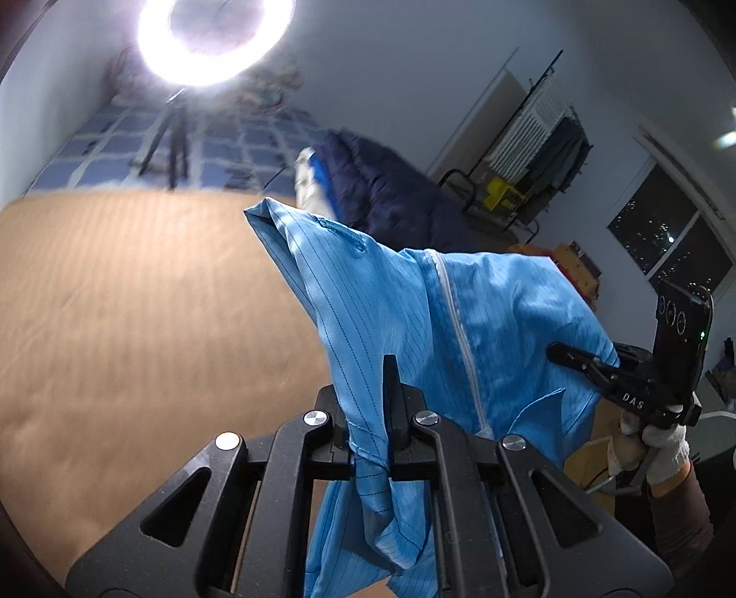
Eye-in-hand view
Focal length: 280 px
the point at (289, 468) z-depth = 5.6 centimeters
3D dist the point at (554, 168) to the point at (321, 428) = 263.2 centimeters
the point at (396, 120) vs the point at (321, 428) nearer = The point at (321, 428)
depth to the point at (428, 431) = 7.2 centimeters
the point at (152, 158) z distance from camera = 45.9 centimeters
